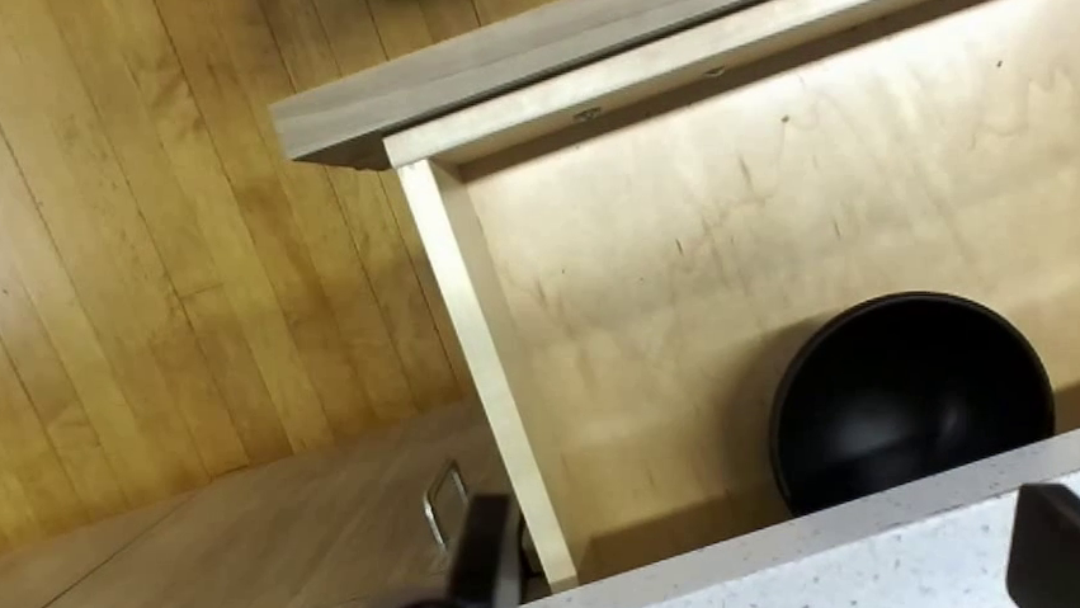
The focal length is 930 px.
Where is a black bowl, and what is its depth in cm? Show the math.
Position in the image: (913, 400)
Endpoints: (769, 429), (1032, 347)
Span in pixels = √((1032 - 769)² + (429 - 347)²) = 275 px
Actual span ≈ 11.4 cm
Distance from the camera = focal length · actual span / span in pixels = 930 · 11.4 / 275 = 38.6 cm
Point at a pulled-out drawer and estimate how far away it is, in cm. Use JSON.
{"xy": [646, 279], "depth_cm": 44.1}
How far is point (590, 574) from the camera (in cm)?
41.3
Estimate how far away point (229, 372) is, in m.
1.17
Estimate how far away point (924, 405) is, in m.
0.42
